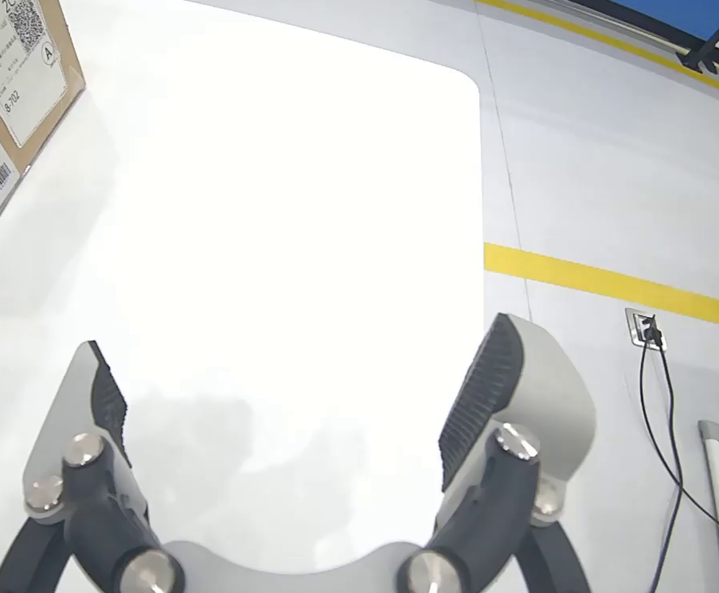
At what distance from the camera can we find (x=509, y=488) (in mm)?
72

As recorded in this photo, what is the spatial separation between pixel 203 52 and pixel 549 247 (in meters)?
1.135

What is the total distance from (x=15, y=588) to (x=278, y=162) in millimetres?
288

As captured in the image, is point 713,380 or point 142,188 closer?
point 142,188

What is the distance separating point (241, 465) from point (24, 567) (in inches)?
5.80

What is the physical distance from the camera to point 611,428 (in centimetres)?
95.6

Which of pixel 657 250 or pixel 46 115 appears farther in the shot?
pixel 657 250

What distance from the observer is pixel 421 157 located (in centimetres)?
34.3

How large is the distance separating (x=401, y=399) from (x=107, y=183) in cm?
25.2

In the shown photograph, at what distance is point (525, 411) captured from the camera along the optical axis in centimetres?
8.3

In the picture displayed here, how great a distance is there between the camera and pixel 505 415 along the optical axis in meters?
0.083

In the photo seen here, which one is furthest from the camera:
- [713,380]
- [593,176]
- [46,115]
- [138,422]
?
[593,176]

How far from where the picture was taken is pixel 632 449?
94.3 cm

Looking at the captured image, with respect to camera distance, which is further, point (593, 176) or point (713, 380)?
point (593, 176)

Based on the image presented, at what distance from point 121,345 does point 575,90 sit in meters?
1.997

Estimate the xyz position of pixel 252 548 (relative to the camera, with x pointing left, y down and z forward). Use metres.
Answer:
(0.055, 0.131, 0.188)

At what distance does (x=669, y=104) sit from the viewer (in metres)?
1.833

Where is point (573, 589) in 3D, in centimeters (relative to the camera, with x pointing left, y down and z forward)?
(-4.1, 5.6, 7.5)

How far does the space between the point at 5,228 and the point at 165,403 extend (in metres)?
0.164

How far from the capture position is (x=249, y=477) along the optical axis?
20.2 cm

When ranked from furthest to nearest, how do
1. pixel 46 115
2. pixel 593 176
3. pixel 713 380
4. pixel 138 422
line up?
pixel 593 176 → pixel 713 380 → pixel 46 115 → pixel 138 422

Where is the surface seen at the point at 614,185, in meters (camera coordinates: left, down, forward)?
(-0.902, -0.383, 1.460)

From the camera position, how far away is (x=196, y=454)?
199mm
